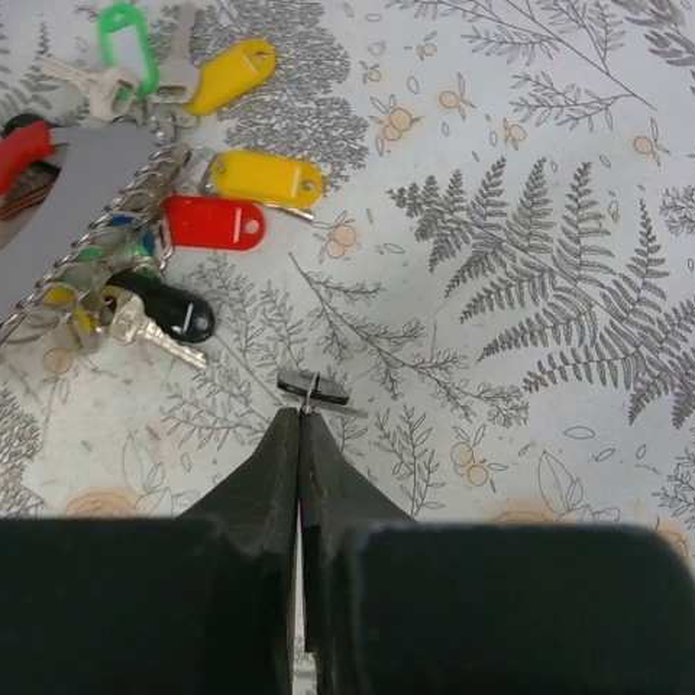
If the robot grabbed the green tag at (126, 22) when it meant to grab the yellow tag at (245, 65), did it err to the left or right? left
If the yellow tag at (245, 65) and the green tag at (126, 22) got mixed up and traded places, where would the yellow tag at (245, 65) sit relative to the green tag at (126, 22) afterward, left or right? left
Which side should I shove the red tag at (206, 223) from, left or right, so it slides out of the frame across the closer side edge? right
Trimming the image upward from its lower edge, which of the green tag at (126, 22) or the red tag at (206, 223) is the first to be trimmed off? the red tag
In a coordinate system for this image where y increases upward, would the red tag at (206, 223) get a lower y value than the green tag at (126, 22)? yes
